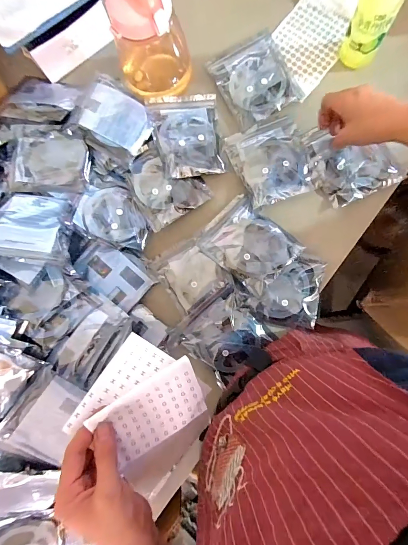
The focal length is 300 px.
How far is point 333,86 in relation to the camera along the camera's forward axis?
1.823 feet

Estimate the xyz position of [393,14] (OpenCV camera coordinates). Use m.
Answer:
(0.281, -0.381, 0.460)

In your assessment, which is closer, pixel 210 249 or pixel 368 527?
pixel 368 527

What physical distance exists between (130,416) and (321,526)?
21.4 cm

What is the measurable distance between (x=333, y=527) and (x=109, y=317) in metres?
0.382

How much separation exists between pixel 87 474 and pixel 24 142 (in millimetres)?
533

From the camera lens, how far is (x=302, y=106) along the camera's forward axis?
1.789 ft

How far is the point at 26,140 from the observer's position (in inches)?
21.08

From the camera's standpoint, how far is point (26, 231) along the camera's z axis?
18.35 inches

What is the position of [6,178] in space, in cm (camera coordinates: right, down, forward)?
(-33.9, -16.0, 52.0)

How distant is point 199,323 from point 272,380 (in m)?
0.185

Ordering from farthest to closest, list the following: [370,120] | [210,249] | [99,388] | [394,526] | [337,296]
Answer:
[337,296] > [210,249] > [370,120] > [99,388] > [394,526]

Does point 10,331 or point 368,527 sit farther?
point 10,331

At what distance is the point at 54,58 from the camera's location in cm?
57.1

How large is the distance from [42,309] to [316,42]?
668 millimetres

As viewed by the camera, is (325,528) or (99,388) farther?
(99,388)

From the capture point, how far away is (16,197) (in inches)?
19.34

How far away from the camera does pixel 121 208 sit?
1.726 feet

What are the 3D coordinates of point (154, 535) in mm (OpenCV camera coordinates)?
(-51, 269, 296)

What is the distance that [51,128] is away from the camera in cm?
53.8

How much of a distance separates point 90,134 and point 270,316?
0.434 meters

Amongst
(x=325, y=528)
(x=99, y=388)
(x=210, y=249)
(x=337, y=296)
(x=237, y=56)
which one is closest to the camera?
(x=325, y=528)

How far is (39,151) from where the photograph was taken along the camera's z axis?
529 millimetres
